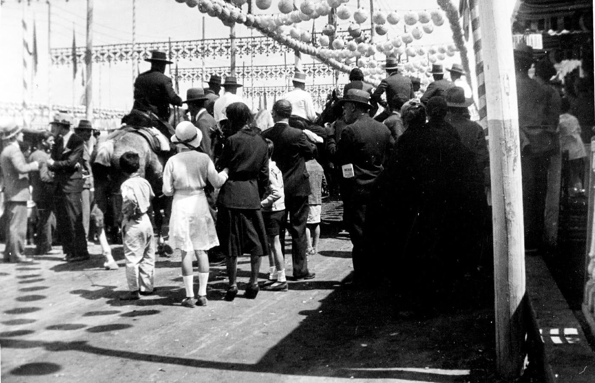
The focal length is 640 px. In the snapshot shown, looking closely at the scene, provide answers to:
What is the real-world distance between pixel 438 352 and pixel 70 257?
6.02 metres

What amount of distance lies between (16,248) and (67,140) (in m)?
3.76

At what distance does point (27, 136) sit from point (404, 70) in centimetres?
1808

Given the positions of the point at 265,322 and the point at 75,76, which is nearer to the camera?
the point at 265,322

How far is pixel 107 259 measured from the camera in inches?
335

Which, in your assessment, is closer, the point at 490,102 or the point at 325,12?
the point at 490,102

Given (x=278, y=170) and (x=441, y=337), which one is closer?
(x=441, y=337)

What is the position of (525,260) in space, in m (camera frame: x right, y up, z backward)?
(2.25, -0.68, -6.25)

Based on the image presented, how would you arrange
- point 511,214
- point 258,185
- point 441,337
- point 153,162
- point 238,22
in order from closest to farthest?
point 511,214 < point 441,337 < point 258,185 < point 153,162 < point 238,22

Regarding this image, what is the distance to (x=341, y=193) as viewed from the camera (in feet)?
22.9

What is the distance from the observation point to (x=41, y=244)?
30.7ft

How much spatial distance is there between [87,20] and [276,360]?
11.9 ft

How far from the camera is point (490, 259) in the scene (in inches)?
265

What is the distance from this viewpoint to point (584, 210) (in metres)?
8.91

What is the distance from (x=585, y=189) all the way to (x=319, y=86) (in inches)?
1325

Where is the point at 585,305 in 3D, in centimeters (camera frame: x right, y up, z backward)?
(197, -78, -435)

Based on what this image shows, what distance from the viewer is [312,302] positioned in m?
6.37

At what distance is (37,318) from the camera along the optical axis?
6.02 meters

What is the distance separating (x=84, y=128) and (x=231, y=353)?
5358 mm

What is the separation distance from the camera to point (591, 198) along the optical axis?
167 inches

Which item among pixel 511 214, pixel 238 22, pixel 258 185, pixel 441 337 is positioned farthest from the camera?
pixel 238 22

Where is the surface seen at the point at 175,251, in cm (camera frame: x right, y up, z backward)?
(-184, -91, -958)

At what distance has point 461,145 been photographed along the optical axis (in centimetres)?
580
